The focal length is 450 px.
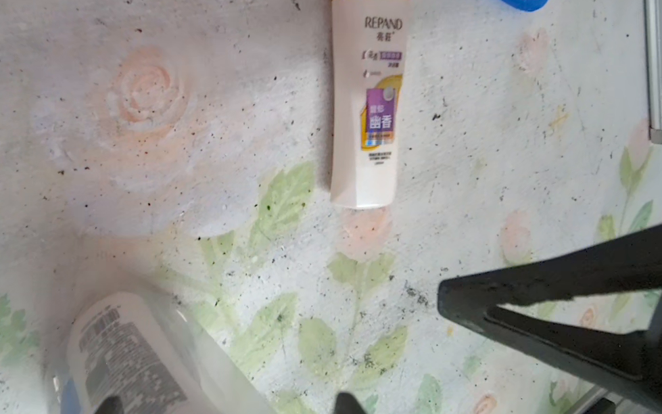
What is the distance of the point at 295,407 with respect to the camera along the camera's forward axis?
0.29 meters

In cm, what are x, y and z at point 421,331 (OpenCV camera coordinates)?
(5.8, 7.9, 34.7)

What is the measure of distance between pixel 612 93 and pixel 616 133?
0.04 metres

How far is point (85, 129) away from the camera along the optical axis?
0.563 ft

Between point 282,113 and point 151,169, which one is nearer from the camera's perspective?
point 151,169

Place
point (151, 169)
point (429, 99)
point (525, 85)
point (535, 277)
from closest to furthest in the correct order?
point (535, 277) < point (151, 169) < point (429, 99) < point (525, 85)

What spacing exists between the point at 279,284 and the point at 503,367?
253 millimetres

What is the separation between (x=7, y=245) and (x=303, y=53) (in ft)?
0.53

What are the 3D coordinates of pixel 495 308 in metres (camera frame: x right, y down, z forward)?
(0.052, 0.031, 0.172)

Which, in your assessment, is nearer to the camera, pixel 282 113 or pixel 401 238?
pixel 282 113

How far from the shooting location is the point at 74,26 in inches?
6.29

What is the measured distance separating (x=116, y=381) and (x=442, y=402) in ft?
0.96

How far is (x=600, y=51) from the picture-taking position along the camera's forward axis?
41.3 cm

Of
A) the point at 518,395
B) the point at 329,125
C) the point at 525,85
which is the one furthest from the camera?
the point at 518,395

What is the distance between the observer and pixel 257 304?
25.0 centimetres

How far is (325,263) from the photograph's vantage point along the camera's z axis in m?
0.28

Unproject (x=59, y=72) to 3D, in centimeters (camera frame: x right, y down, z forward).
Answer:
(-10.8, -5.0, 16.0)

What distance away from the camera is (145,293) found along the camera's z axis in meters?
0.20

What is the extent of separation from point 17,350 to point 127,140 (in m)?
0.10

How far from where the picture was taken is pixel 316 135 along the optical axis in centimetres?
24.9

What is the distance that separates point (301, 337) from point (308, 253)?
48mm

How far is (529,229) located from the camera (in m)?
0.41

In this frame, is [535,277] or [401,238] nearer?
[535,277]
